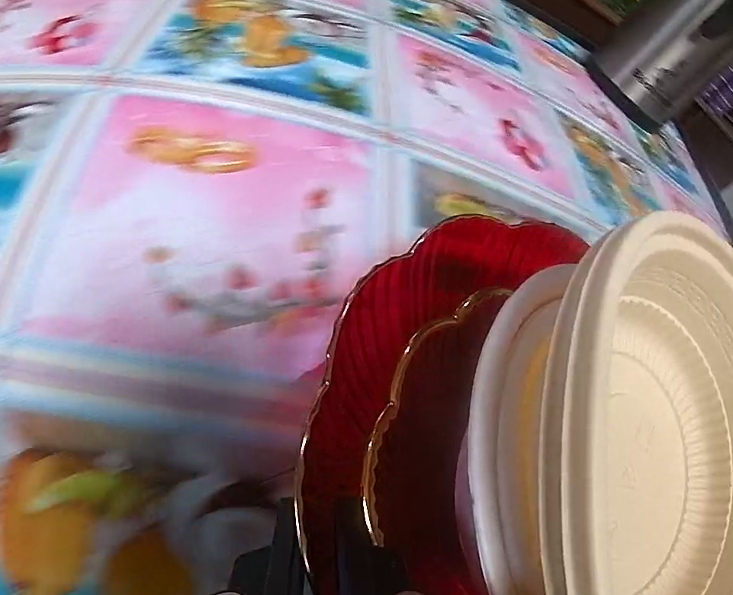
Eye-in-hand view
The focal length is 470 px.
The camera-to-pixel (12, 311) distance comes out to 12.7 centimetres.
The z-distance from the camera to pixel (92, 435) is 12.0 centimetres.
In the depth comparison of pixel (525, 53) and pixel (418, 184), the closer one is pixel (418, 184).
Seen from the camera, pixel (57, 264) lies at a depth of 14.1 centimetres.
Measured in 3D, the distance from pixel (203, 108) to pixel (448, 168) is 12.9 centimetres.
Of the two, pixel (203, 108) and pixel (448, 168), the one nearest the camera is pixel (203, 108).
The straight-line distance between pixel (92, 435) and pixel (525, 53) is 47.5 centimetres.
